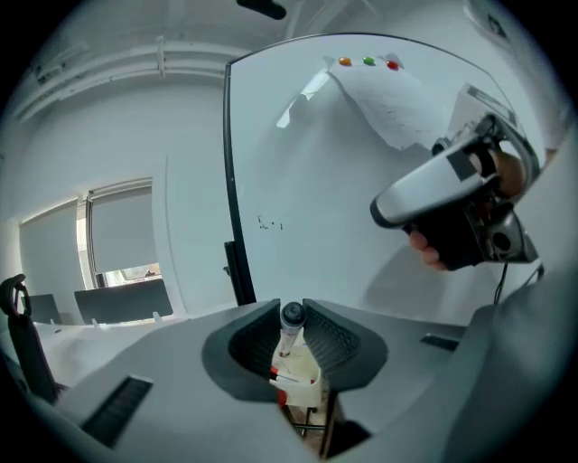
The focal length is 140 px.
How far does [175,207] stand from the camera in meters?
0.74

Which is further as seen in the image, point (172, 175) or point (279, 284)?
point (172, 175)

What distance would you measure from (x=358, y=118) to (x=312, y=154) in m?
0.11

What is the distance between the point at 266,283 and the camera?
0.24 m

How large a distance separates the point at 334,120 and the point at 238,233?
0.888 ft

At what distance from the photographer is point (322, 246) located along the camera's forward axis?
215 mm

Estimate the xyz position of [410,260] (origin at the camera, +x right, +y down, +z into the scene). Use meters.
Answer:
(0.202, 0.050, 0.182)

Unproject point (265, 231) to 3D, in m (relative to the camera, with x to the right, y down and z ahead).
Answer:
(-0.043, 0.000, 0.236)

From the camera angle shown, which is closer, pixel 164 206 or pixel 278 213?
pixel 278 213

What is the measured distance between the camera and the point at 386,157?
0.18 meters

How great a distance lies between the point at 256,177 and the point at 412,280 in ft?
1.09

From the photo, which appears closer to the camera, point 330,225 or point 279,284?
point 330,225

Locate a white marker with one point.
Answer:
(289, 333)

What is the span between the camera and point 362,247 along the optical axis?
0.659 feet

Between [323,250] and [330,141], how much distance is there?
0.18 meters

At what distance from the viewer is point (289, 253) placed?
228 mm

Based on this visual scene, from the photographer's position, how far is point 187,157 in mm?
800

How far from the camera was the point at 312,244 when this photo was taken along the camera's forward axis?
21.9 cm
